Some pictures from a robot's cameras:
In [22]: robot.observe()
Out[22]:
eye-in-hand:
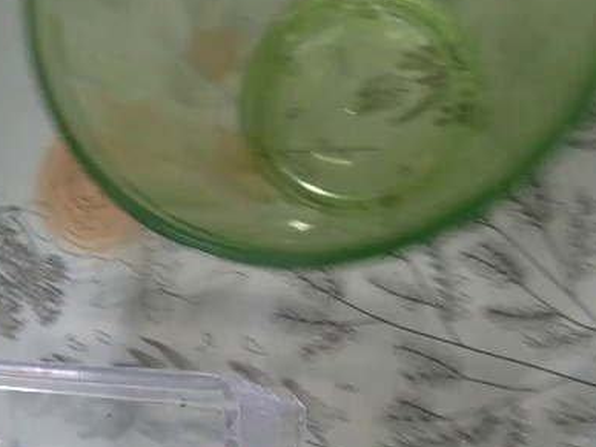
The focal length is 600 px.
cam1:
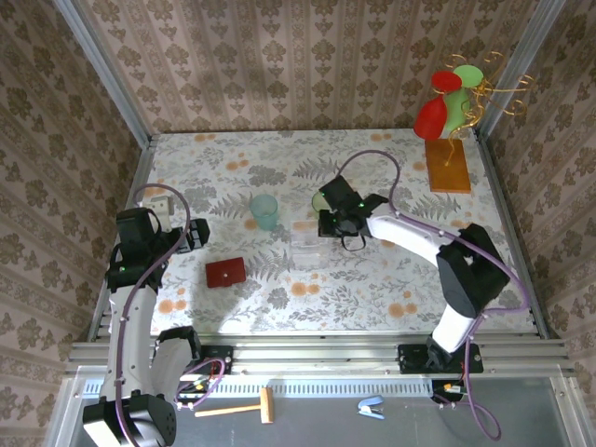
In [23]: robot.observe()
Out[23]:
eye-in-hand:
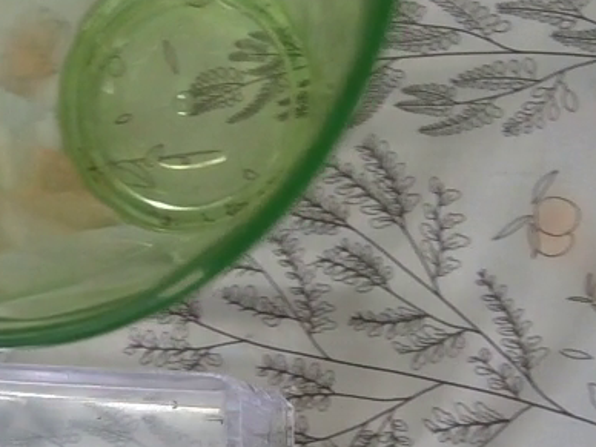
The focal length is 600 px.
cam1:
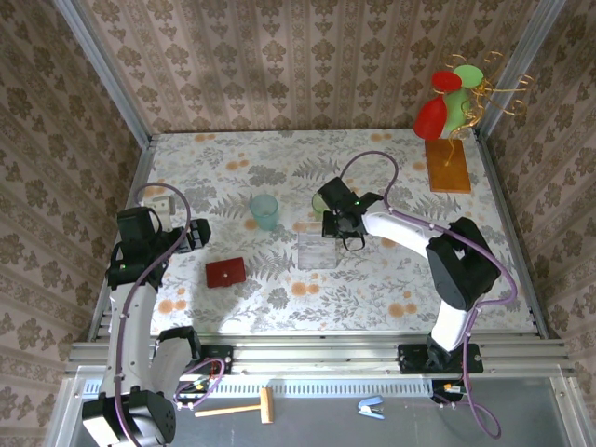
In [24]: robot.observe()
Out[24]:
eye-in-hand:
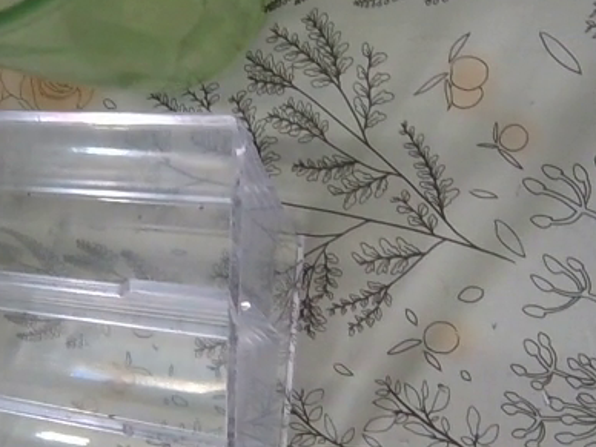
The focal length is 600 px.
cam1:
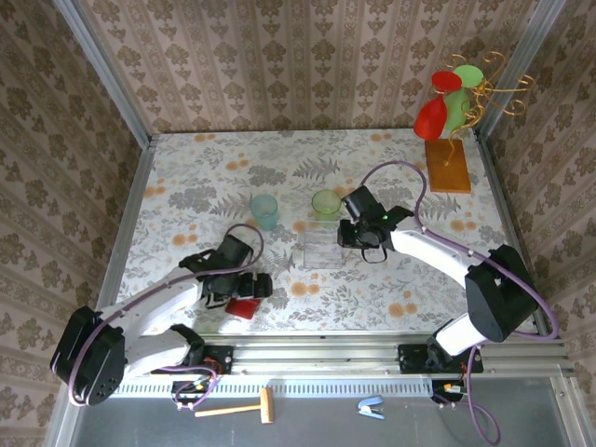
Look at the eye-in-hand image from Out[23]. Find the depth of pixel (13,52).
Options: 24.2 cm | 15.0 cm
15.0 cm
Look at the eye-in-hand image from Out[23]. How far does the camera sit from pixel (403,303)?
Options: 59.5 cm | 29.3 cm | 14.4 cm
14.4 cm
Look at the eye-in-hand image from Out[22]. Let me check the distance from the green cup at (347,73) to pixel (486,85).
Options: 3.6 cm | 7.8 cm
3.6 cm
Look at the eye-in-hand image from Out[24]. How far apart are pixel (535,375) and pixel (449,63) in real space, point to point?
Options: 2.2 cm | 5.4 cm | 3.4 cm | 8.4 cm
8.4 cm
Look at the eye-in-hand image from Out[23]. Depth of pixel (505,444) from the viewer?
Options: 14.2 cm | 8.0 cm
14.2 cm
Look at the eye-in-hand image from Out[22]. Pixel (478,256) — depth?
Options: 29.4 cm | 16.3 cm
16.3 cm
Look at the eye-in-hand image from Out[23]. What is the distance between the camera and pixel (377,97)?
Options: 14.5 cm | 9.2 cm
14.5 cm
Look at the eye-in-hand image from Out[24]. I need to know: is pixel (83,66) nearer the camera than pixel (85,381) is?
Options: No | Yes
Yes
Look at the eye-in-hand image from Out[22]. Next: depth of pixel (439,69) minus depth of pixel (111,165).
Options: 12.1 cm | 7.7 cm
7.7 cm
